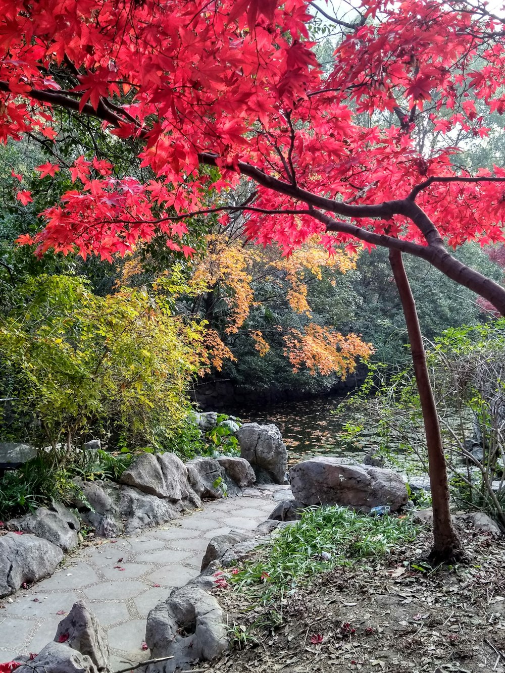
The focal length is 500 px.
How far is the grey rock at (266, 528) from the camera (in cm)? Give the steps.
Endpoints: (255, 534), (278, 520)
Actual size ≈ 22.9 cm
Size in pixels = √((278 − 255)² + (534 − 520)²) = 27 px
Distance from the camera = focal length × actual size / size in pixels = 500 × 22.9 / 27 = 424.1 cm
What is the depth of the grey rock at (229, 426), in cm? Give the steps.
Endpoints: (220, 421), (237, 431)
Actual size ≈ 33.1 cm
Size in pixels = √((237 − 220)² + (431 − 421)²) = 20 px
Distance from the camera = focal length × actual size / size in pixels = 500 × 33.1 / 20 = 827.5 cm
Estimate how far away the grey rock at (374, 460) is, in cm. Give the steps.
Endpoints: (363, 460), (384, 463)
Actual size ≈ 31.0 cm
Size in pixels = √((384 − 363)² + (463 − 460)²) = 21 px
Distance from the camera = focal length × actual size / size in pixels = 500 × 31.0 / 21 = 738.1 cm
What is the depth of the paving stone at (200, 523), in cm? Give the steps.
Endpoints: (182, 523), (219, 525)
Actual size ≈ 40.4 cm
Size in pixels = √((219 − 182)² + (525 − 523)²) = 37 px
Distance from the camera = focal length × actual size / size in pixels = 500 × 40.4 / 37 = 545.9 cm
